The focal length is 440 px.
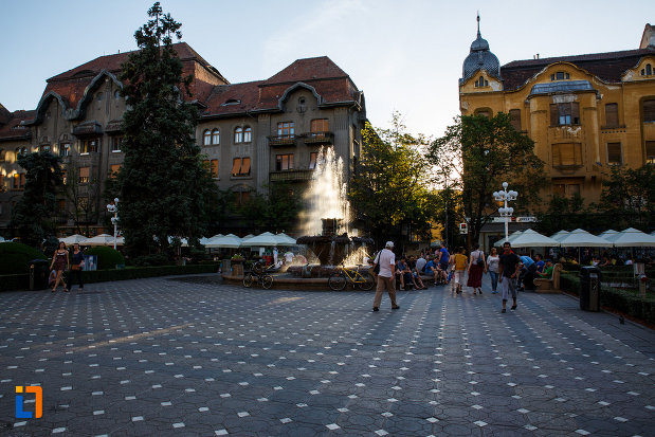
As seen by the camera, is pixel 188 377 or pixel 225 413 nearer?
pixel 225 413

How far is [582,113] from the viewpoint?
41.8 meters

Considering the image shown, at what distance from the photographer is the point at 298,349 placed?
7395mm

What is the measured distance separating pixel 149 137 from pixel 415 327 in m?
25.3

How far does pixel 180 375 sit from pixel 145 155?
86.4ft

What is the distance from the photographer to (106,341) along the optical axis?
315 inches

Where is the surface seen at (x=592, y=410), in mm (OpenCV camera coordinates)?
(2823, 2044, 4652)

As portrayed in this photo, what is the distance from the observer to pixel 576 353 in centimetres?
710

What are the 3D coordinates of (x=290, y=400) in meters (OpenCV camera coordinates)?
(-0.42, 2.07, 4.95)

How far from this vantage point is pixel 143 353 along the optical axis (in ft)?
23.2

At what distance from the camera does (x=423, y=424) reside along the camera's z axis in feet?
14.1

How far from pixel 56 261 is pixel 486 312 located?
1564 centimetres

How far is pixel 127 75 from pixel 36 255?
16444mm

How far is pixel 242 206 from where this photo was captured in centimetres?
4075

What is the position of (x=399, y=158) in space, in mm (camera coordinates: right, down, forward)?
(6261, -5248, 37938)

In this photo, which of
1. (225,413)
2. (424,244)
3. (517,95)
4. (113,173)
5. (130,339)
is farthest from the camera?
(424,244)

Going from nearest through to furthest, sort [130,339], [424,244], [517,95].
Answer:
[130,339] < [517,95] < [424,244]

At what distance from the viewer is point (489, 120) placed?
118ft

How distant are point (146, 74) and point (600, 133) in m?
41.0

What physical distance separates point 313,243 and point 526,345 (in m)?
14.2

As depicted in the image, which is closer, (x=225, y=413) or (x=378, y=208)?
(x=225, y=413)

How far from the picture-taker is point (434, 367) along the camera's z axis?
6301 millimetres

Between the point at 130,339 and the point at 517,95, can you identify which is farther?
the point at 517,95
